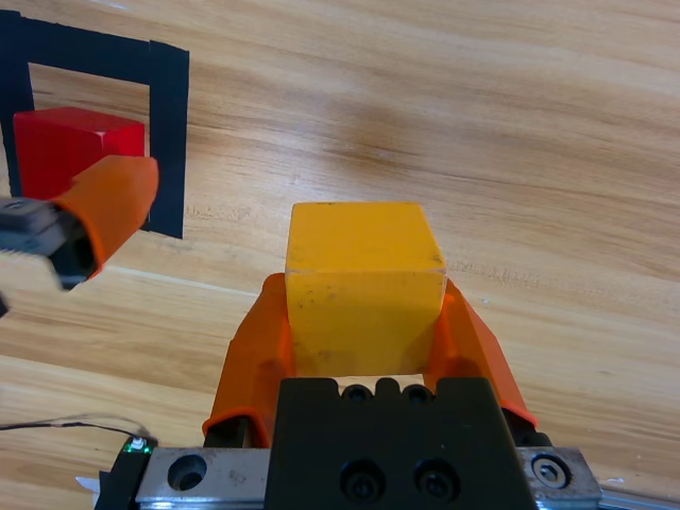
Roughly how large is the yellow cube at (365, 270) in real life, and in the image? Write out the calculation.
Physical size ≈ 5.4 cm
Edge pixels: (365, 203), (367, 374)
Size in the image = √((367 - 365)² + (374 - 203)²) = 171 px
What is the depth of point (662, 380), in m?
0.275
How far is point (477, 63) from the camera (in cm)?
19.8
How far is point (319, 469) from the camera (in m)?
0.063
